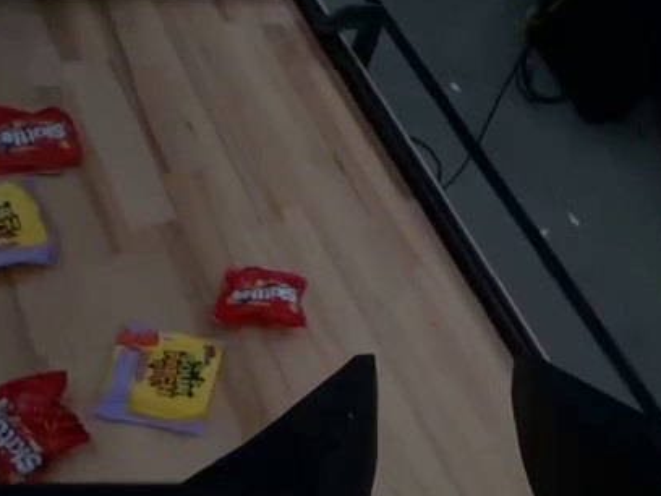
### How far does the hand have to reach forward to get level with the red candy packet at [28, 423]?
About 19.8 centimeters

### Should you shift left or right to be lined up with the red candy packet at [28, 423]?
Left

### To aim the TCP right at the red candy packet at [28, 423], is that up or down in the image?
Down

